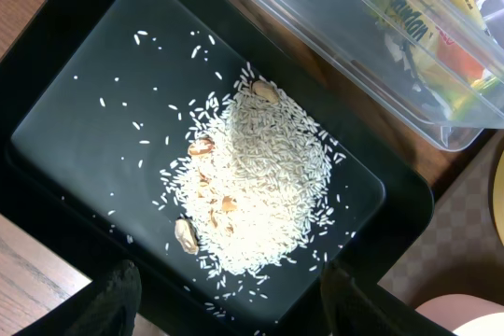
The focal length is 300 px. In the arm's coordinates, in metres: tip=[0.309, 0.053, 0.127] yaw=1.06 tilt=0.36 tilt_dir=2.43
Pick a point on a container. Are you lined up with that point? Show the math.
Container: pixel (429, 52)
Spot straight below the gripper: (213, 196)
Error right in the image ≈ 0.119 m
Error up in the image ≈ 0.092 m
Image right, in the arm's axes = (cos(yaw), sin(yaw)) = (cos(1.06), sin(1.06)) = (0.489, 0.872)
Image up, in the arm's axes = (-sin(yaw), cos(yaw)) = (-0.872, 0.489)
Move = error right * image right + error up * image up = 0.119 * (0.489, 0.872) + 0.092 * (-0.872, 0.489) = (-0.022, 0.149) m
Goal = tip + move = (0.309, 0.053) + (-0.022, 0.149) = (0.287, 0.202) m
Length of the move = sqrt((-0.022)^2 + 0.149^2) = 0.151 m
Lined up (within 0.02 m)? 0.151 >= 0.02, so no
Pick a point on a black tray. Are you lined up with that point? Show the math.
Black tray: pixel (46, 175)
Spot straight below the gripper: (213, 196)
Error right in the image ≈ -0.123 m
Error up in the image ≈ 0.015 m
Image right, in the arm's axes = (cos(yaw), sin(yaw)) = (cos(1.06), sin(1.06)) = (0.489, 0.872)
Image up, in the arm's axes = (-sin(yaw), cos(yaw)) = (-0.872, 0.489)
Move = error right * image right + error up * image up = -0.123 * (0.489, 0.872) + 0.015 * (-0.872, 0.489) = (-0.073, -0.100) m
Goal = tip + move = (0.309, 0.053) + (-0.073, -0.100) = (0.236, -0.047) m
Length of the move = sqrt((-0.073)^2 + (-0.100)^2) = 0.124 m
Lined up (within 0.02 m)? 0.124 >= 0.02, so no
